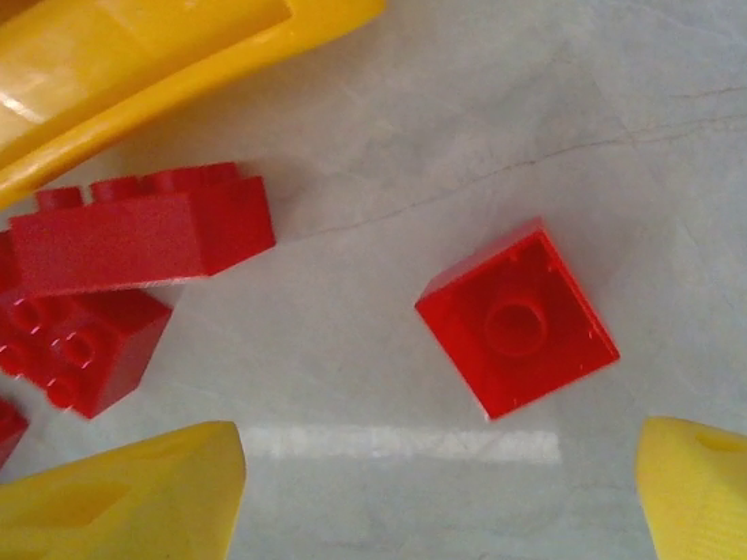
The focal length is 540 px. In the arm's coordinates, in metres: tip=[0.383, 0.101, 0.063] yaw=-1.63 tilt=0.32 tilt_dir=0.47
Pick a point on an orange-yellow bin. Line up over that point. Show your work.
Orange-yellow bin: at (138, 14)
Going straight down, the gripper lands at: (455, 387)
Offset right in the image ≈ -0.055 m
Offset up in the image ≈ 0.075 m
Image right, in the arm's axes = (cos(yaw), sin(yaw)) = (cos(-1.63), sin(-1.63)) = (-0.059, -0.998)
Image up, in the arm's axes = (-sin(yaw), cos(yaw)) = (0.998, -0.059)
Move = offset right × image right + offset up × image up = -0.055 × (-0.059, -0.998) + 0.075 × (0.998, -0.059) = (0.078, 0.050) m
Goal = tip + move = (0.383, 0.101) + (0.078, 0.050) = (0.461, 0.151) m
Distance to move = √(0.078² + 0.050²) = 0.093 m
Lined up before moving (within 0.02 m)? 0.093 ≥ 0.02, so no
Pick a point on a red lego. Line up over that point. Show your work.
Red lego: at (509, 313)
Going straight down, the gripper lands at: (455, 387)
Offset right in the image ≈ 0.011 m
Offset up in the image ≈ 0.017 m
Image right, in the arm's axes = (cos(yaw), sin(yaw)) = (cos(-1.63), sin(-1.63)) = (-0.059, -0.998)
Image up, in the arm's axes = (-sin(yaw), cos(yaw)) = (0.998, -0.059)
Move = offset right × image right + offset up × image up = 0.011 × (-0.059, -0.998) + 0.017 × (0.998, -0.059) = (0.016, -0.012) m
Goal = tip + move = (0.383, 0.101) + (0.016, -0.012) = (0.399, 0.089) m
Distance to move = √(0.016² + (-0.012)²) = 0.02000 m
Lined up before moving (within 0.02 m)? 0.02000 ≥ 0.02, so no
